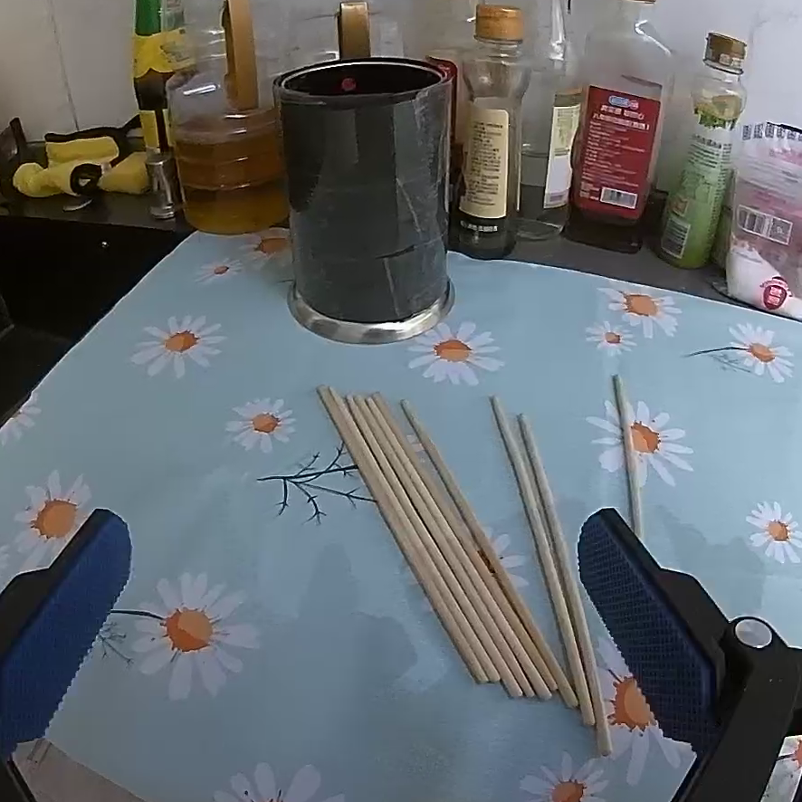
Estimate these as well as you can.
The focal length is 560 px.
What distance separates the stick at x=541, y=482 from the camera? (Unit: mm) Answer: Somewhere near 275 mm.
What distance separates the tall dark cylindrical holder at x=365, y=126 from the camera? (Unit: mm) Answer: Somewhere near 278 mm.
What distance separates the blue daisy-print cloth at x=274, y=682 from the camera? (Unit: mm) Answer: Somewhere near 207 mm.
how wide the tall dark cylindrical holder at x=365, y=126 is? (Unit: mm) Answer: 96 mm, roughly.
